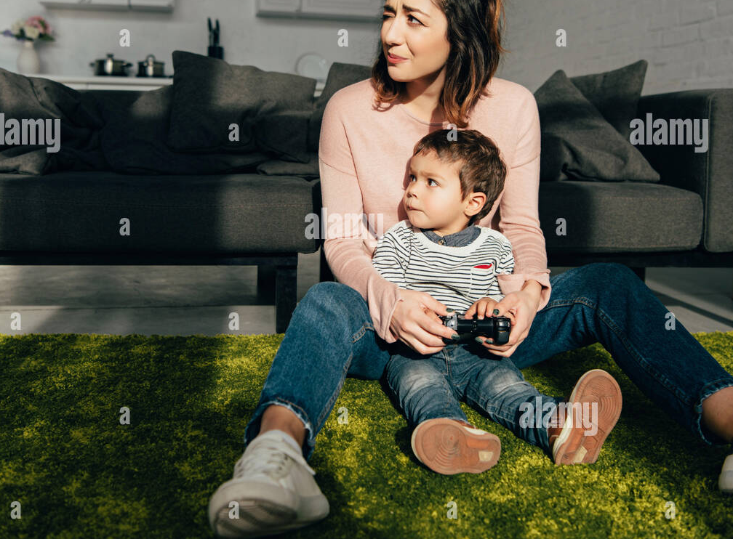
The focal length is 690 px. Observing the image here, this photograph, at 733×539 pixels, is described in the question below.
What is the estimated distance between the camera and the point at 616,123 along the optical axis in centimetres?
233

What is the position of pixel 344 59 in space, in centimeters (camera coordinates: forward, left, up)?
(546, 18, 166)

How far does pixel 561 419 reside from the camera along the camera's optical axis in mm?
1047

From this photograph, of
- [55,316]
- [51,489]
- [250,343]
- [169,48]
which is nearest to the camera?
[51,489]

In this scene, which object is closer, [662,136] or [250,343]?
[250,343]

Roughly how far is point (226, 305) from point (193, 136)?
1.93 feet

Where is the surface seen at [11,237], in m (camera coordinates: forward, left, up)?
(1.78, 0.92, 0.08)

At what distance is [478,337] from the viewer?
1099 millimetres

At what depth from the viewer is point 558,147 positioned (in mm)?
2117

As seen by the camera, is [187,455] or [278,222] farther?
[278,222]

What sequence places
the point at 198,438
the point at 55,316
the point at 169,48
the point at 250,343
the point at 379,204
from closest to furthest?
the point at 198,438 → the point at 379,204 → the point at 250,343 → the point at 55,316 → the point at 169,48

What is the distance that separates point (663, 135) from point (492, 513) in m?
1.62

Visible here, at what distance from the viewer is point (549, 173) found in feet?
6.93

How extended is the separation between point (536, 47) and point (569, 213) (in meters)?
3.30

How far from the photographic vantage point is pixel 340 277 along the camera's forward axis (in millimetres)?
1217

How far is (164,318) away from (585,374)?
1351 mm

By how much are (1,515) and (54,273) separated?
208 cm

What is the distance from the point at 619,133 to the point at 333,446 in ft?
5.39

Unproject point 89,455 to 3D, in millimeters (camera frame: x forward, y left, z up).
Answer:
(1052, 424, -284)

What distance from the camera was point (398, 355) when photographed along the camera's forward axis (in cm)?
118

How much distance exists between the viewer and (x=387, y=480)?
3.29 ft

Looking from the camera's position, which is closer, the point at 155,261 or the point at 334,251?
the point at 334,251

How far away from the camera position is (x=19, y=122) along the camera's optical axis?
2.20 meters
